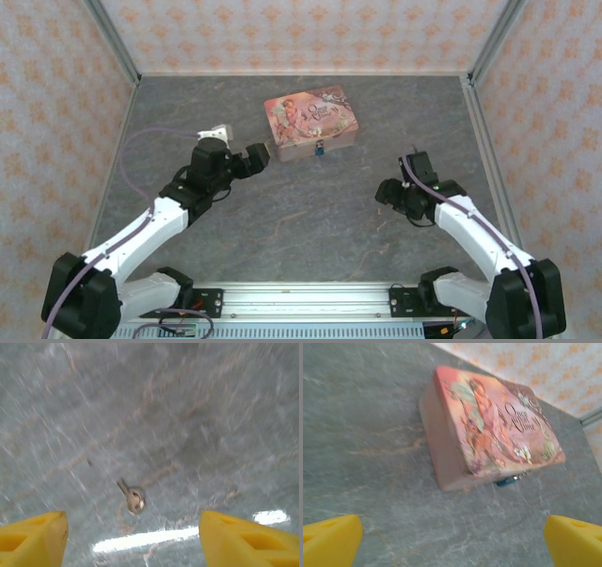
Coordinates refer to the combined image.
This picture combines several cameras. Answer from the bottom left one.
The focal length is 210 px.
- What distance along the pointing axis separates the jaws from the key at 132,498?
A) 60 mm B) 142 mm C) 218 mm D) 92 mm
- A)
